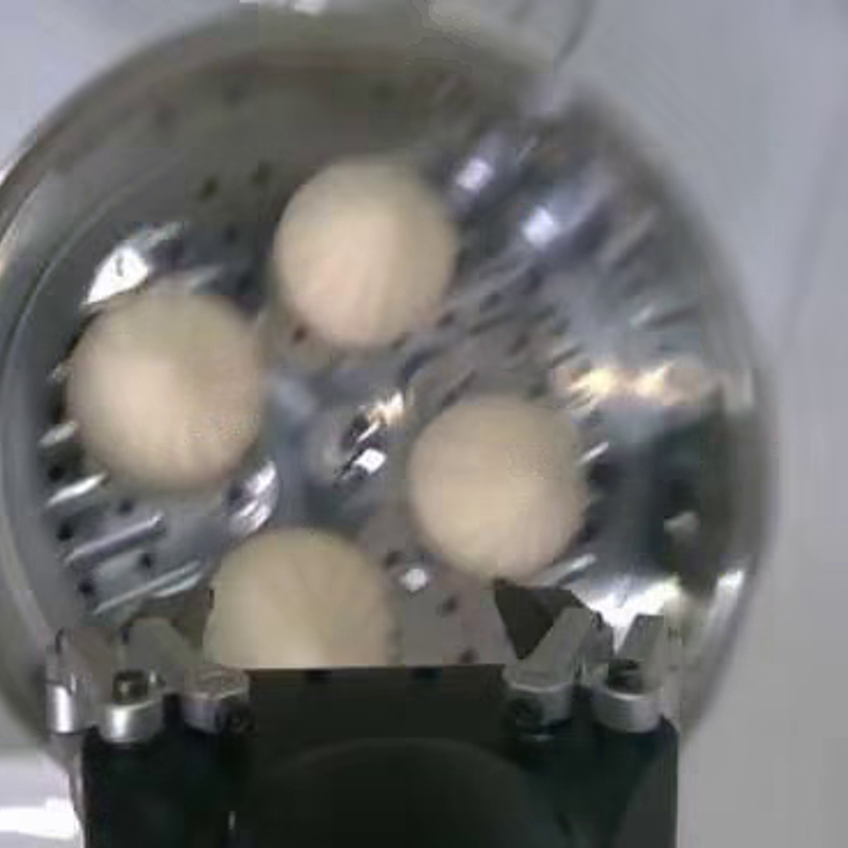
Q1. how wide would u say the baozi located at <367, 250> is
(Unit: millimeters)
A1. 74 mm

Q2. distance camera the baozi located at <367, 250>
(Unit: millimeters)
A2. 290 mm

